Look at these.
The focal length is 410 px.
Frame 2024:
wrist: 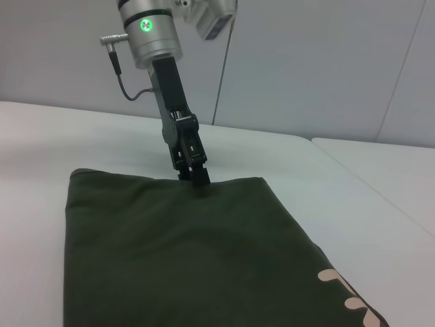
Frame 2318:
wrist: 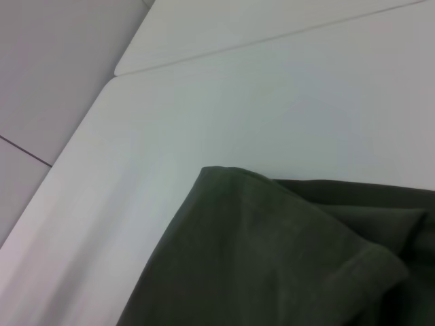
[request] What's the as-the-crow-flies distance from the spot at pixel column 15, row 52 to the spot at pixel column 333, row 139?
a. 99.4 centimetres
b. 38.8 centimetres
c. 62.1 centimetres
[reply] c
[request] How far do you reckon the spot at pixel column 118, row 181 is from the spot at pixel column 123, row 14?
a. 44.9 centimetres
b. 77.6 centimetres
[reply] a
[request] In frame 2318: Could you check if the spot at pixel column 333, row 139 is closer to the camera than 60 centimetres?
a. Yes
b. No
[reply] a
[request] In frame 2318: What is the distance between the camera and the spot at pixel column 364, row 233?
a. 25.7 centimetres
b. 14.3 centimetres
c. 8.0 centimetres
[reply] a
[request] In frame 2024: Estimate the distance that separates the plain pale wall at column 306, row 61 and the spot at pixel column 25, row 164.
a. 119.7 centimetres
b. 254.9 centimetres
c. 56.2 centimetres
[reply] c
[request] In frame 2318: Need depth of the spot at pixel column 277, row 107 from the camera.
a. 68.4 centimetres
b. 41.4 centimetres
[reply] b
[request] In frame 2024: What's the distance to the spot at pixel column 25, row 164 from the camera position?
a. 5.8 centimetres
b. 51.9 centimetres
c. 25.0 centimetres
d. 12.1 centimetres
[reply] b
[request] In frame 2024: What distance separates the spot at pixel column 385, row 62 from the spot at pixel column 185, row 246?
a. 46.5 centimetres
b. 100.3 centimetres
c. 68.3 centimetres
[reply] c
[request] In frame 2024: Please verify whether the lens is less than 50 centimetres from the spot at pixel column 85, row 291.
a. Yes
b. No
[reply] a
